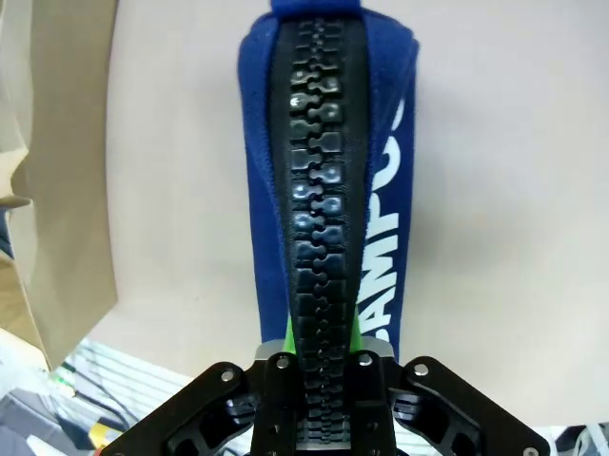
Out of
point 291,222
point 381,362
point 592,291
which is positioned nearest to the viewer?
point 291,222

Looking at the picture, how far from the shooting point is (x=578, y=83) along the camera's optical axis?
0.14 metres

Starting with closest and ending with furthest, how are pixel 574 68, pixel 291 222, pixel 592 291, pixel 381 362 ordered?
pixel 291 222 → pixel 381 362 → pixel 574 68 → pixel 592 291

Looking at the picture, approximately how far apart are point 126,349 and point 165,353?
0.04 m

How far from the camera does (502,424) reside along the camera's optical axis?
7.6cm

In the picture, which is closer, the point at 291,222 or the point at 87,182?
the point at 291,222

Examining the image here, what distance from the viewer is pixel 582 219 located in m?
0.16

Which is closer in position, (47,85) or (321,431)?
(321,431)

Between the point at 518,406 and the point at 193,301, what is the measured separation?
0.888 ft

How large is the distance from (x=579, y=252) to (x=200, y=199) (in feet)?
0.79

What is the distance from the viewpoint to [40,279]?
151mm

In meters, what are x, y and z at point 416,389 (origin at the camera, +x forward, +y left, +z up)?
(0.097, -0.035, -0.048)

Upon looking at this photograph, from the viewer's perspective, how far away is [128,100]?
0.581 ft

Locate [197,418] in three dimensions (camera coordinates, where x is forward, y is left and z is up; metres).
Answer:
(0.089, 0.032, -0.054)

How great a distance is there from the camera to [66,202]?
0.16 meters

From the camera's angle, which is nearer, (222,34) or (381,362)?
(381,362)

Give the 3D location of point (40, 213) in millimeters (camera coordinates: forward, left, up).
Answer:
(144, 138, 11)

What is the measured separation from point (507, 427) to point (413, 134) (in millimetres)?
137

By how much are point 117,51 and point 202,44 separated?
58 millimetres

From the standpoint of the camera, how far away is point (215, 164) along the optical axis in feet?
0.61

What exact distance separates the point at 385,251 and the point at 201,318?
0.441 feet

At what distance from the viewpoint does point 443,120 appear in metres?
0.16

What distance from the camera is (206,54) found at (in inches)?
6.41
